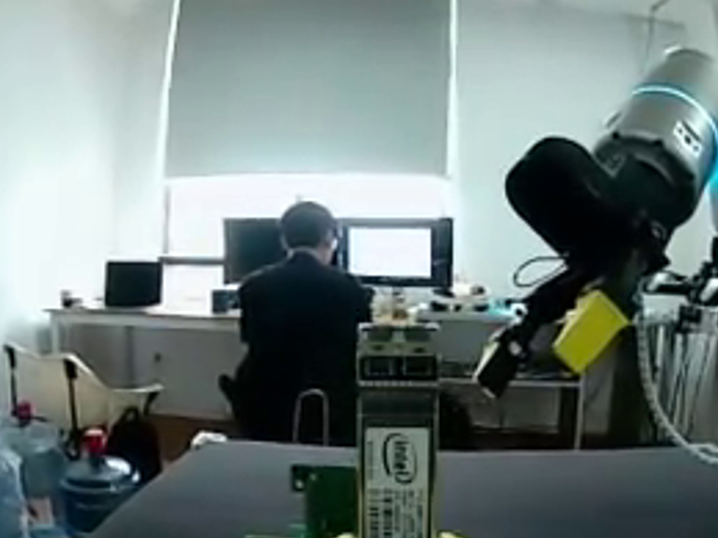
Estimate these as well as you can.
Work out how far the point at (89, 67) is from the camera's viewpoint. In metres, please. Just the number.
2.86
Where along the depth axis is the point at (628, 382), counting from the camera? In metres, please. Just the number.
2.71
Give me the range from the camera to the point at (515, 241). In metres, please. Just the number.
2.99
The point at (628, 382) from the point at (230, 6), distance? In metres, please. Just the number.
3.07
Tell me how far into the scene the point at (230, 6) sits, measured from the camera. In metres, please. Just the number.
3.17
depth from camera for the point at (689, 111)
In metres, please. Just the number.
0.40
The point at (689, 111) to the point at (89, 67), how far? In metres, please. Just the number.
3.20
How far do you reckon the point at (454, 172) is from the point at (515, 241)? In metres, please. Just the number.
0.49
